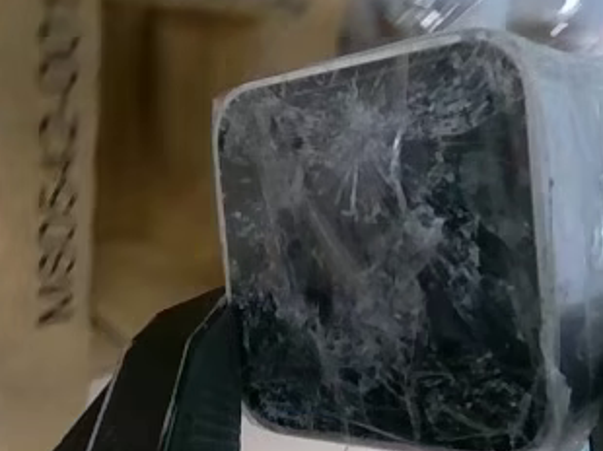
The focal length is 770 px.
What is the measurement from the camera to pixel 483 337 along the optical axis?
77 mm

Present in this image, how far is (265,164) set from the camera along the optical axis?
91 millimetres

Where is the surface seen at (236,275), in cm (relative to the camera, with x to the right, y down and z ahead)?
(-0.8, 0.6, 9.5)

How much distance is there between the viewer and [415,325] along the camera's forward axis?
8.2 centimetres

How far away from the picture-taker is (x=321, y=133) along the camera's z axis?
0.282ft

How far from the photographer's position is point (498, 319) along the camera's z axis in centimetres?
7.6

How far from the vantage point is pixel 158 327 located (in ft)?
0.283

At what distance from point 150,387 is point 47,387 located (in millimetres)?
28

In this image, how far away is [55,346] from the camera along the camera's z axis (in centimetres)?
9.6

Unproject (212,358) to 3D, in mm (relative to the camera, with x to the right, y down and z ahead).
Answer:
(-10, 15, 85)

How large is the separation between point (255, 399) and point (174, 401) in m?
0.024

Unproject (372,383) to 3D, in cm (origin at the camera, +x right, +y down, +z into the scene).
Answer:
(0.8, 1.8, 8.5)

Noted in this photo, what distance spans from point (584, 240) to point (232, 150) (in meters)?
0.042

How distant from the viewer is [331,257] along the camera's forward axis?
0.087 meters

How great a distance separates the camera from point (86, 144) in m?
0.095
